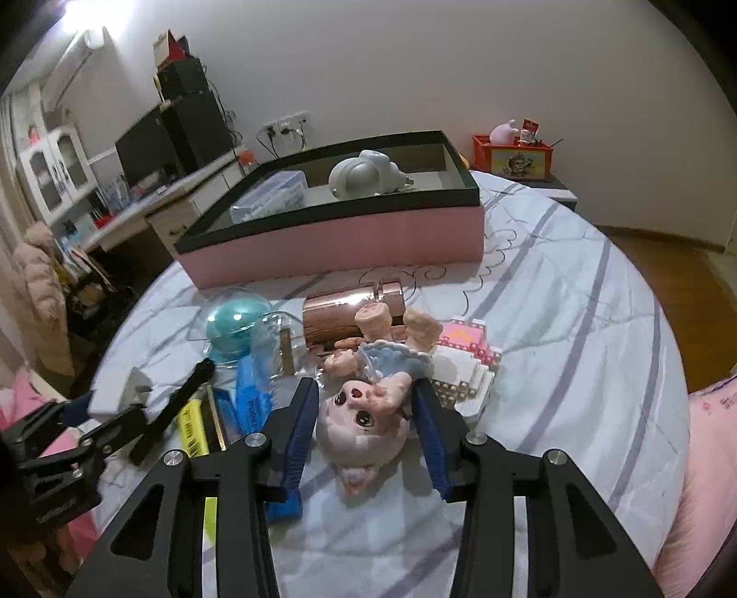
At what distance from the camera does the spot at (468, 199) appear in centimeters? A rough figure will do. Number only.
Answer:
17
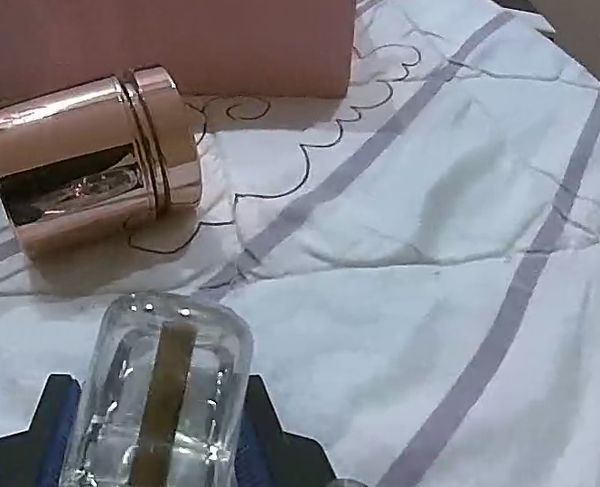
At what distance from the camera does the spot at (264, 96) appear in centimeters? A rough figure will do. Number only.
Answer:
20
